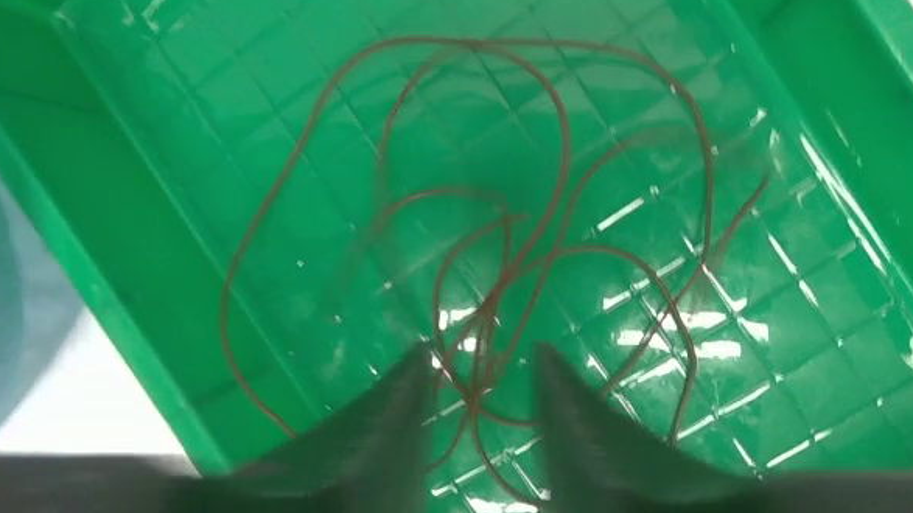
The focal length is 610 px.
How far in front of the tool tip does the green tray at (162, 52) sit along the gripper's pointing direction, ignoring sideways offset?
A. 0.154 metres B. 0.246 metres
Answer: A
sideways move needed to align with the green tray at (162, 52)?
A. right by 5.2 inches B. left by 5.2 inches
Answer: B
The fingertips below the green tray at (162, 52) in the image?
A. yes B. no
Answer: A
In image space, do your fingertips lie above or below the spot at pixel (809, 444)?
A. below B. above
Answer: B
